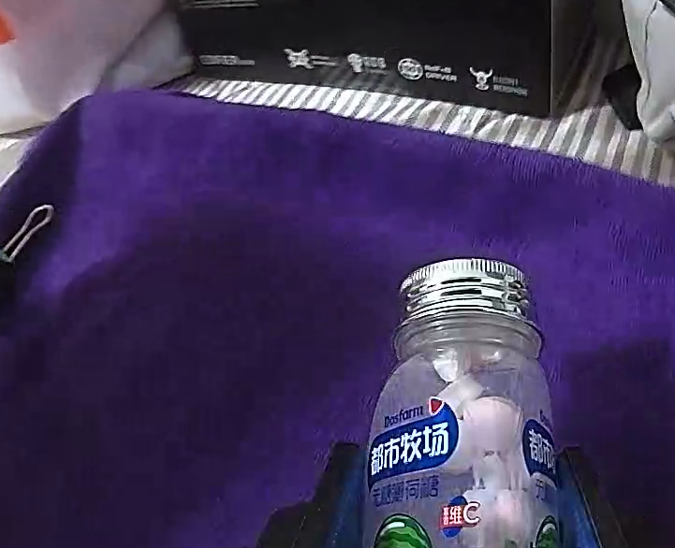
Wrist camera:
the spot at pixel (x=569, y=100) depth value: 24.1 centimeters
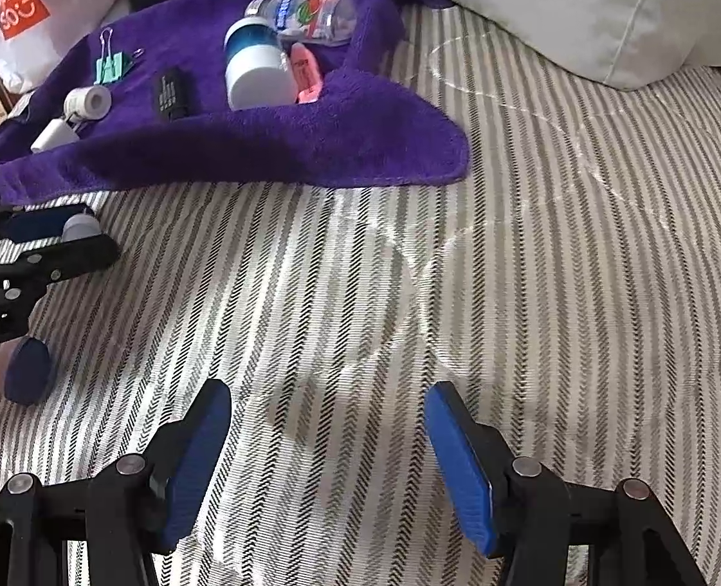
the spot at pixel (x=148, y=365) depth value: 14.7 centimeters
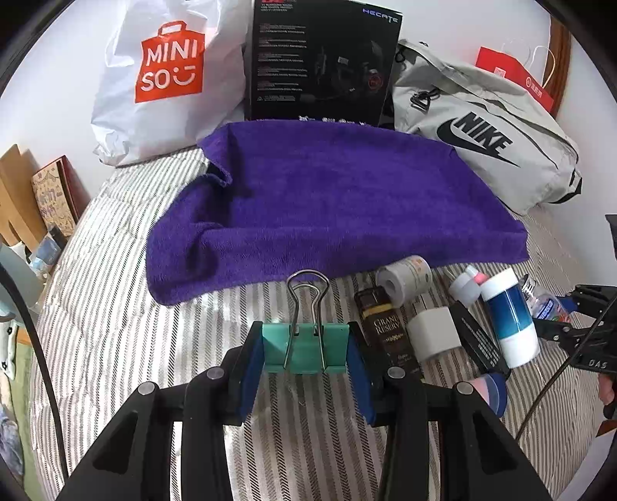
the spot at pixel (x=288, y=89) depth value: 27.0 centimeters
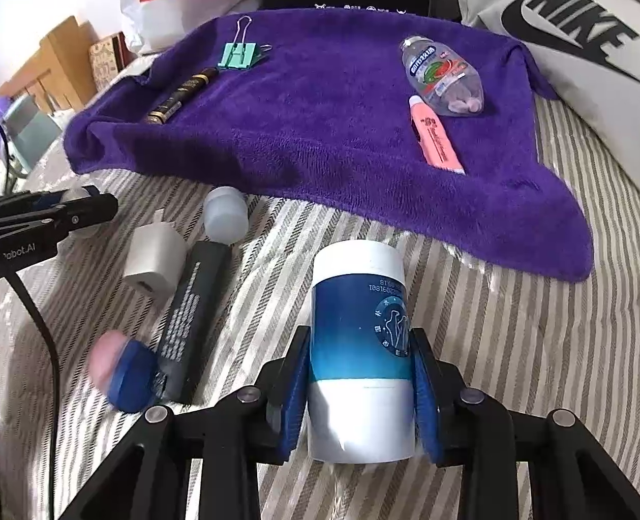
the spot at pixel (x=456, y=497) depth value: 8.8 centimeters
